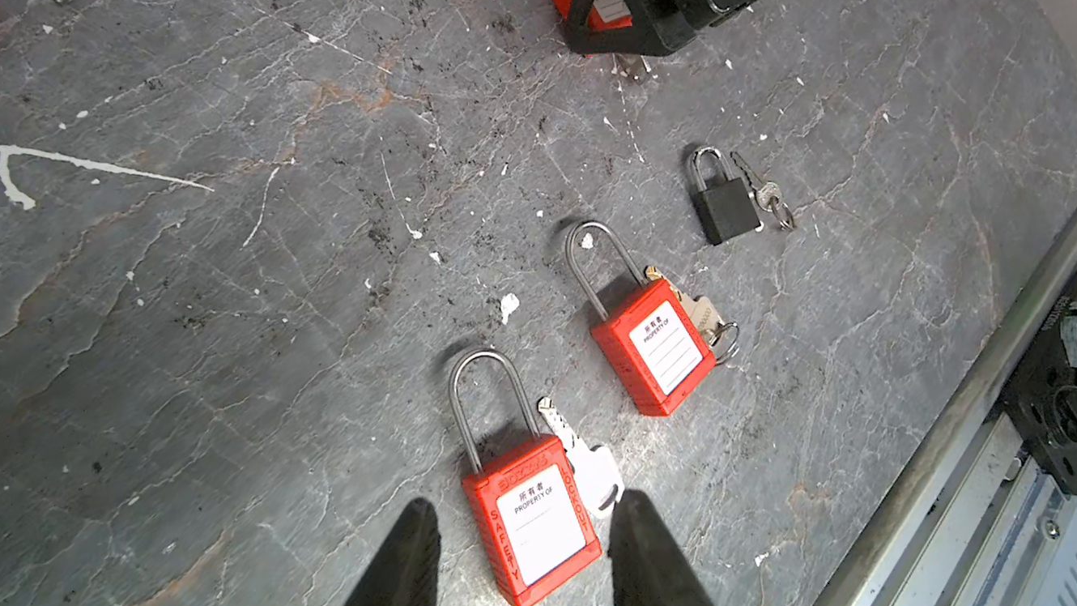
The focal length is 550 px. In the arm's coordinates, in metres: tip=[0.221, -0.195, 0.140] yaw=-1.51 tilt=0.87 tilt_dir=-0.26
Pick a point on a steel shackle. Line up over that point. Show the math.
Steel shackle: pixel (476, 354)
Where the gripper would land: (402, 481)
Offset right in the image ≈ 0.025 m
Offset up in the image ≈ 0.045 m
Image right, in the arm's axes = (cos(yaw), sin(yaw)) = (cos(-1.51), sin(-1.51)) = (0.061, -0.998)
Image up, in the arm's axes = (-sin(yaw), cos(yaw)) = (0.998, 0.061)
Move = offset right × image right + offset up × image up = 0.025 × (0.061, -0.998) + 0.045 × (0.998, 0.061) = (0.046, -0.022) m
Target = tip + move = (0.221, -0.195) + (0.046, -0.022) = (0.267, -0.217) m
Length of the move = √(0.046² + (-0.022)²) = 0.051 m
Already lined up (within 0.02 m)? 0.051 ≥ 0.02, so no
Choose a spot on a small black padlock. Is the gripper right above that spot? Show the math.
Small black padlock: pixel (725, 205)
Where the gripper would land: (402, 481)
Offset right in the image ≈ 0.161 m
Offset up in the image ≈ 0.122 m
Image right, in the arm's axes = (cos(yaw), sin(yaw)) = (cos(-1.51), sin(-1.51)) = (0.061, -0.998)
Image up, in the arm's axes = (-sin(yaw), cos(yaw)) = (0.998, 0.061)
Move = offset right × image right + offset up × image up = 0.161 × (0.061, -0.998) + 0.122 × (0.998, 0.061) = (0.132, -0.153) m
Target = tip + move = (0.221, -0.195) + (0.132, -0.153) = (0.353, -0.348) m
Length of the move = √(0.132² + (-0.153)²) = 0.202 m
Lined up (within 0.02 m)? 0.202 ≥ 0.02, so no
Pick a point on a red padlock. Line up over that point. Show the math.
Red padlock: pixel (536, 526)
Where the gripper would land: (402, 481)
Offset right in the image ≈ 0.047 m
Offset up in the image ≈ -0.015 m
Image right, in the arm's axes = (cos(yaw), sin(yaw)) = (cos(-1.51), sin(-1.51)) = (0.061, -0.998)
Image up, in the arm's axes = (-sin(yaw), cos(yaw)) = (0.998, 0.061)
Move = offset right × image right + offset up × image up = 0.047 × (0.061, -0.998) + (-0.015) × (0.998, 0.061) = (-0.012, -0.048) m
Target = tip + move = (0.221, -0.195) + (-0.012, -0.048) = (0.209, -0.243) m
Length of the move = √((-0.012)² + (-0.048)²) = 0.049 m
Already lined up (within 0.02 m)? 0.049 ≥ 0.02, so no
